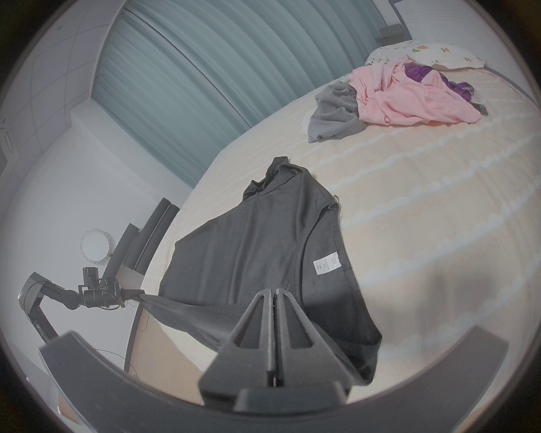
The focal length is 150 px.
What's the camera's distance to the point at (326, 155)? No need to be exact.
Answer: 29 cm.
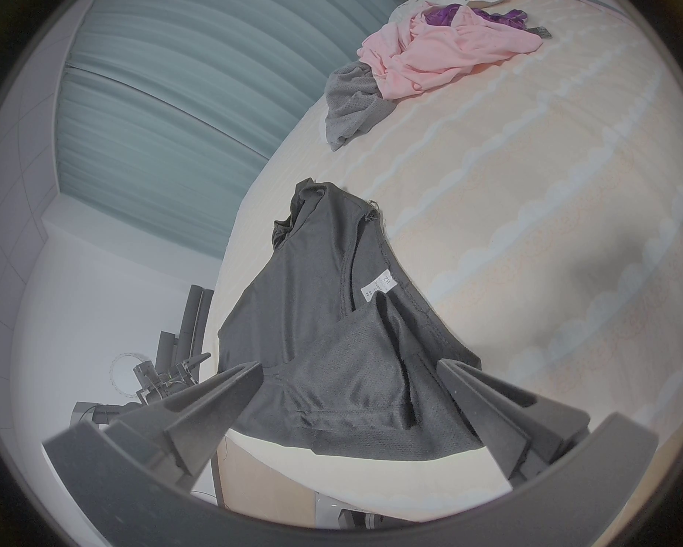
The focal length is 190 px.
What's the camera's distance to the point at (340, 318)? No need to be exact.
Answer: 19 cm.
